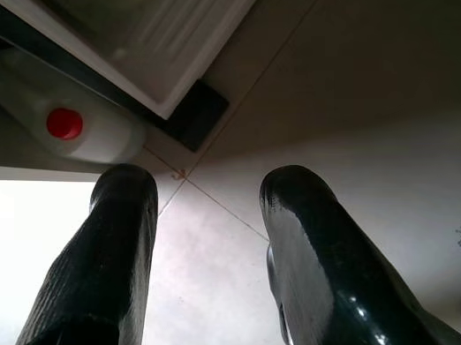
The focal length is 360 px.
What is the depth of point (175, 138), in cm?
63.2
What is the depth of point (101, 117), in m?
0.494
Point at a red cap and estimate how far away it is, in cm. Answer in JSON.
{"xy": [64, 121], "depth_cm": 45.3}
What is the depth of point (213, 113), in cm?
62.7
